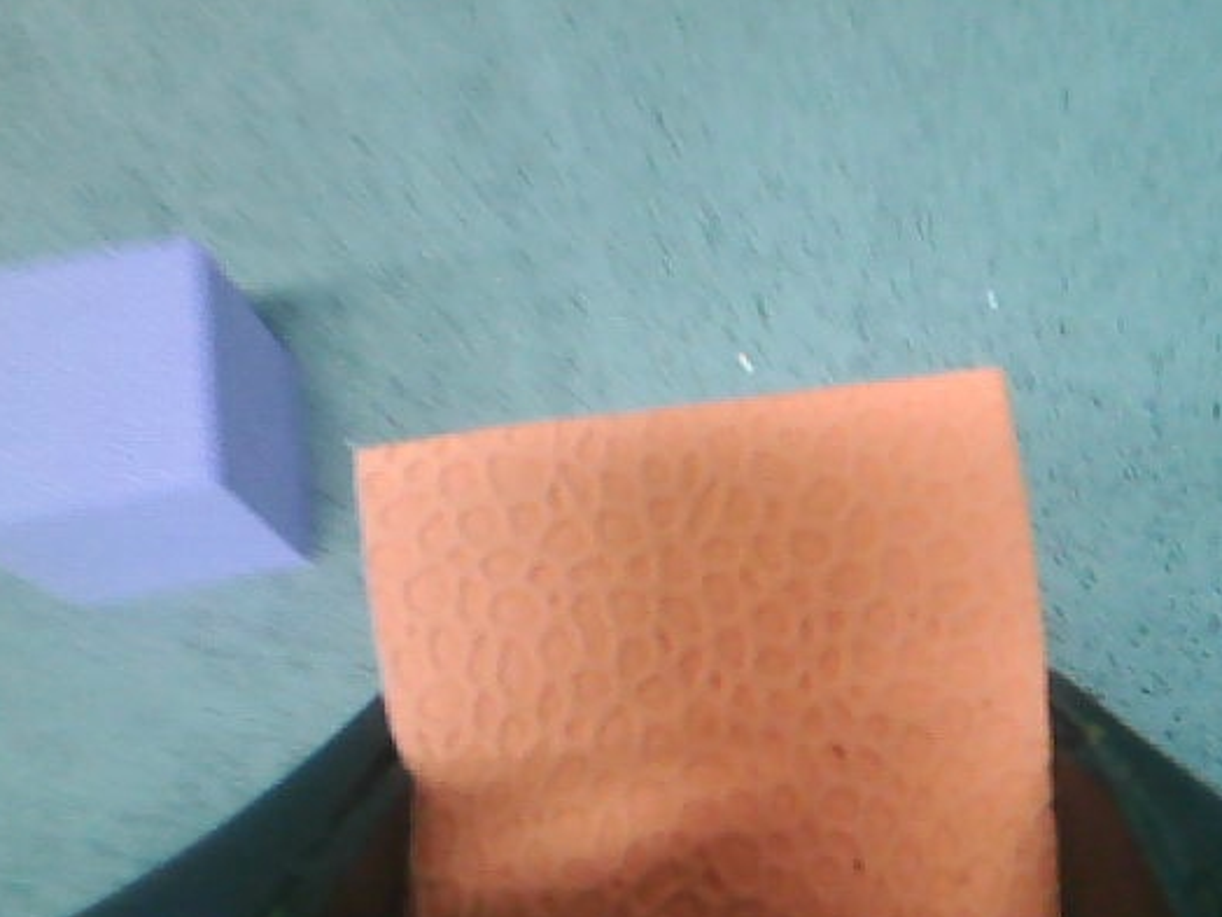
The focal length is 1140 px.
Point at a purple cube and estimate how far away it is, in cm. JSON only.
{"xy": [138, 397], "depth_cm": 25.1}
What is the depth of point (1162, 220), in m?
0.334
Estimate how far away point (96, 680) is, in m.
0.291
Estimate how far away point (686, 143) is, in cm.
34.7
